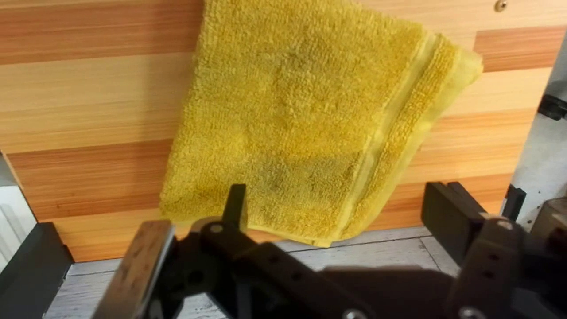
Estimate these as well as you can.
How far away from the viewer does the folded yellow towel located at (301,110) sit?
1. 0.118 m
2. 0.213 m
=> 2
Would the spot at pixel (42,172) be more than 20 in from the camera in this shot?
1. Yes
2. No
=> 2
